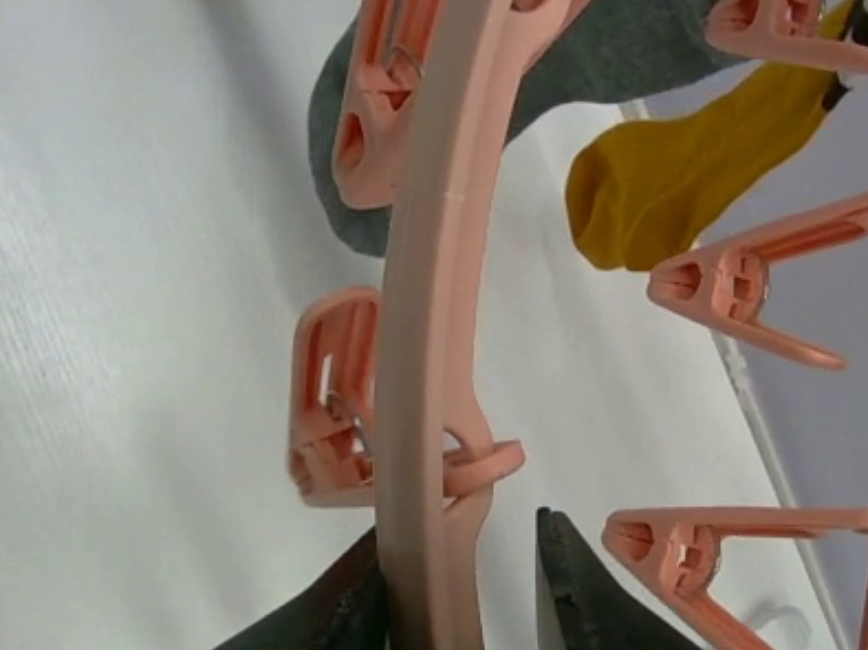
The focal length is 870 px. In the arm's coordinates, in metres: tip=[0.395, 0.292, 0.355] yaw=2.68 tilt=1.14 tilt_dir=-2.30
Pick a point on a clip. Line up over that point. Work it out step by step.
Clip: pixel (384, 58)
Spot straight below the gripper: (166, 569)
Offset right in the picture ≈ -0.020 m, after correcting for the viewing angle (in raw pixels, the point is right of the landing spot)
Offset up in the picture ≈ 0.079 m
Picture right, in the arm's axes = (cos(yaw), sin(yaw)) = (cos(2.68), sin(2.68)) = (-0.895, 0.445)
Picture up, in the arm's axes = (-sin(yaw), cos(yaw)) = (-0.445, -0.895)
Move = offset right * picture right + offset up * picture up = -0.020 * (-0.895, 0.445) + 0.079 * (-0.445, -0.895) = (-0.017, -0.080) m
Target = tip + move = (0.395, 0.292) + (-0.017, -0.080) = (0.378, 0.212) m
Distance to move = sqrt((-0.017)^2 + (-0.080)^2) = 0.082 m
Lined up before the move (within 0.02 m)? 0.082 >= 0.02, so no
